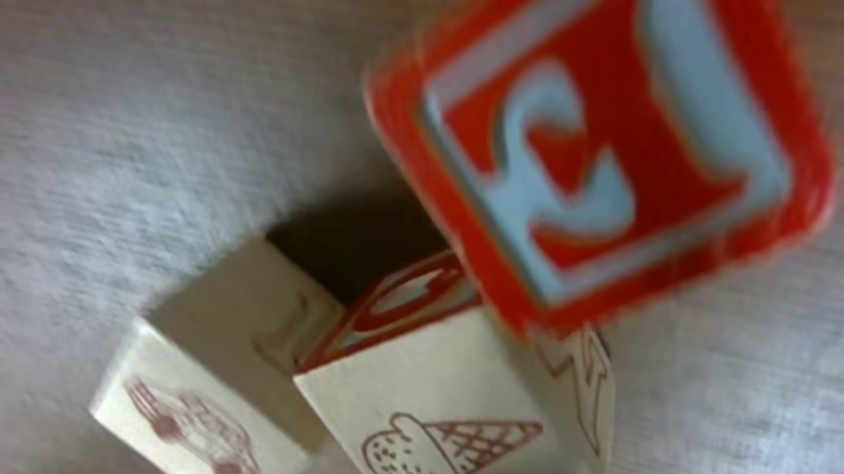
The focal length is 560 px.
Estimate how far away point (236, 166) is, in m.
0.093
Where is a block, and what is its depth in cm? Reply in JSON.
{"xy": [199, 400], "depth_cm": 7.8}
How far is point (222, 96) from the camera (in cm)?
8.7
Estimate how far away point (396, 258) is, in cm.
9.3
